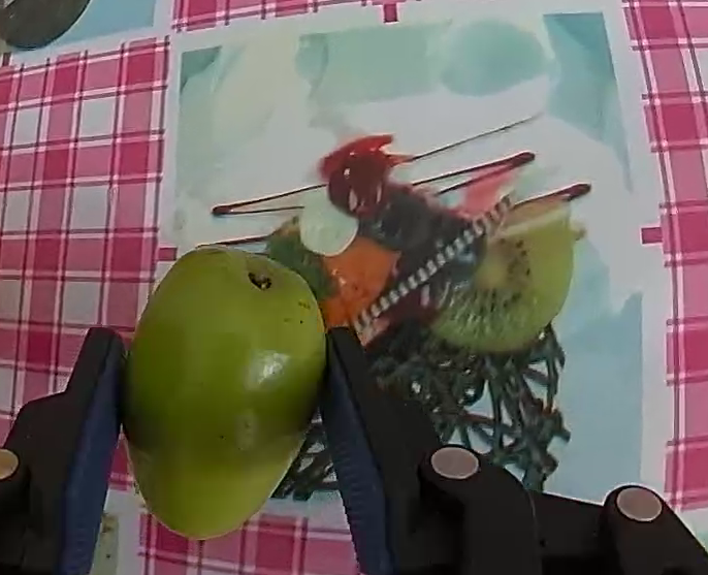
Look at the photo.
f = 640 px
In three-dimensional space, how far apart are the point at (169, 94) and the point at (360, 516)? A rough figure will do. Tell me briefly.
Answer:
12cm
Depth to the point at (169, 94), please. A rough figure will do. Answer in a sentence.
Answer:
It's 16cm away.
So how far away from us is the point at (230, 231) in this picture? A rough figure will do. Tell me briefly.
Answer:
Looks like 15cm.
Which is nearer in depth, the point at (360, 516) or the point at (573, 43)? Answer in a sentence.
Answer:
The point at (360, 516) is nearer the lens.
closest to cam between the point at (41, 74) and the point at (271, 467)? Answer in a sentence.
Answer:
The closer one is the point at (271, 467).
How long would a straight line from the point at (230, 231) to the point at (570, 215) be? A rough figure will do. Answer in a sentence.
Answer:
It comes to 8cm.
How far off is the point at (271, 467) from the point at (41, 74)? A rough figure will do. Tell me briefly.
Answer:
About 14cm.
